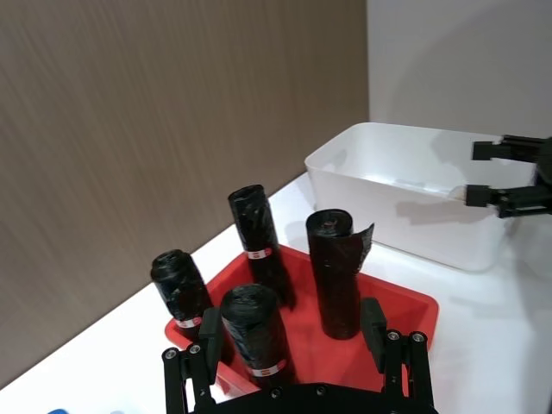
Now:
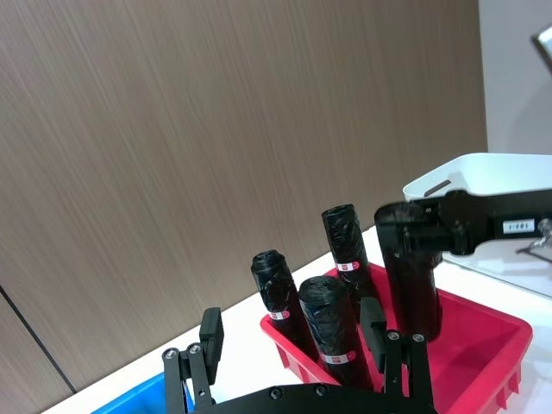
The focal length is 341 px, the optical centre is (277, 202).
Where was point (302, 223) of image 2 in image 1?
[197, 199]
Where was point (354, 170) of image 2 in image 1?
[251, 137]
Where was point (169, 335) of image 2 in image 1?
[37, 353]
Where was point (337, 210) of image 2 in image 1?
[245, 192]
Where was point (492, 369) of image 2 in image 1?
hidden
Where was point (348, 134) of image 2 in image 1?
[244, 97]
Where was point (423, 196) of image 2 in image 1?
[322, 166]
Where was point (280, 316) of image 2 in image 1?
[191, 323]
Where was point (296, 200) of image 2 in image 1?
[189, 174]
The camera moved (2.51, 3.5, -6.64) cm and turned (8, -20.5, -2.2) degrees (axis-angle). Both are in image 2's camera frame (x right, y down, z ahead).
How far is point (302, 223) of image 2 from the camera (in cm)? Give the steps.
In image 1: (197, 199)
Lens distortion: small
Without the rotation = (197, 199) rotated by (-8, 20.5, 2.2) degrees = (320, 246)
Shift in y = 246 − 223 = 23 px
Pixels from centre = 246 − 202 = 44 px
Depth = (focal length × move down − pixels from centre × move ahead) / shift = (341 × 3.5 − 44 × (-6.64)) / 23 = (1193.5 − (-292.16)) / 23 = 1485.66 / 23 = 64.6 cm
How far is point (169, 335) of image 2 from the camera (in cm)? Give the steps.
In image 1: (37, 353)
Lens distortion: small
Without the rotation = (37, 353) rotated by (-8, 20.5, 2.2) degrees = (173, 377)
Shift in y = 377 − 335 = 42 px
Pixels from centre = 377 − 202 = 175 px
Depth = (focal length × move down − pixels from centre × move ahead) / shift = (341 × 3.5 − 175 × (-6.64)) / 42 = (1193.5 − (-1162)) / 42 = 2355.5 / 42 = 56.1 cm
